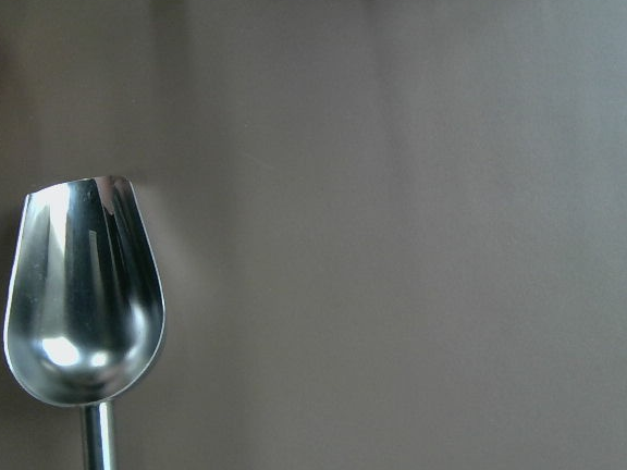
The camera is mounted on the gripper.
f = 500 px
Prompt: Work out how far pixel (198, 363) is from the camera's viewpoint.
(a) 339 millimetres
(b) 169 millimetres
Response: (a)

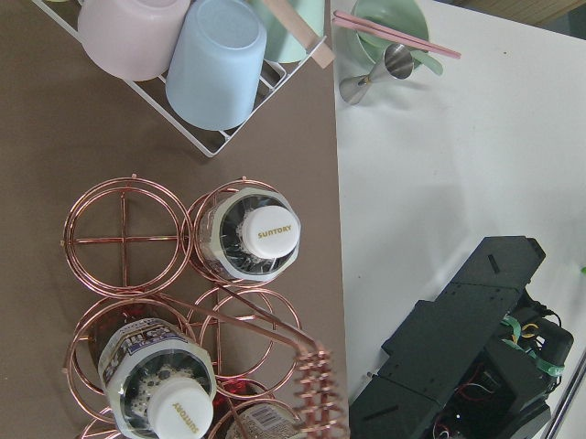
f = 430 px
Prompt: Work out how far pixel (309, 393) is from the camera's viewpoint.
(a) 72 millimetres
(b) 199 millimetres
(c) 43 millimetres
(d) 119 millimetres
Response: (b)

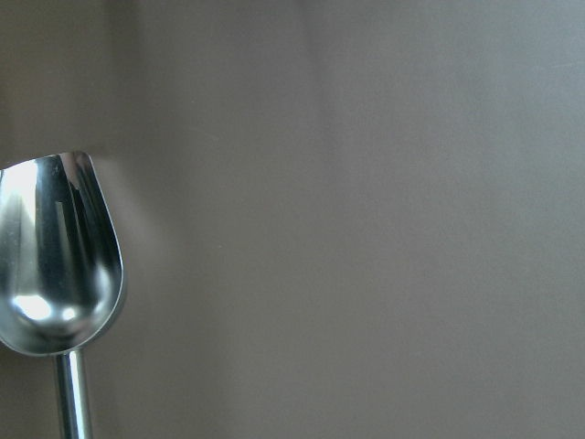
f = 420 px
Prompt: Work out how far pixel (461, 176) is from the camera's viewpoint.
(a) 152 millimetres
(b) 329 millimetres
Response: (b)

